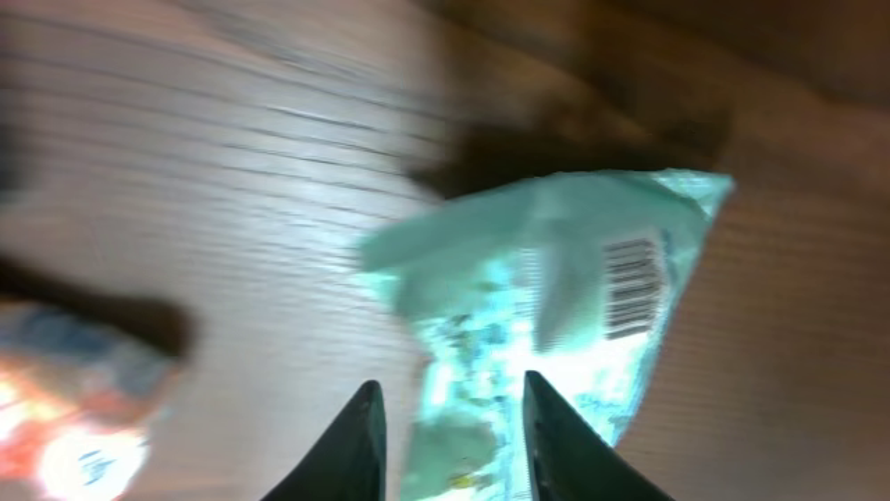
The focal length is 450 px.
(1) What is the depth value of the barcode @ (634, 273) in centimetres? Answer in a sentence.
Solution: Looking through the camera, the barcode @ (634, 273) is about 9.8 cm away.
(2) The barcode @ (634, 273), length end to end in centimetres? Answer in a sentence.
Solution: In the real world, the longest dimension of the barcode @ (634, 273) is about 2.1 cm.
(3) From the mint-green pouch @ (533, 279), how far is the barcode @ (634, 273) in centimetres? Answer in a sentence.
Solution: From the mint-green pouch @ (533, 279) to the barcode @ (634, 273) it is 2.2 cm.
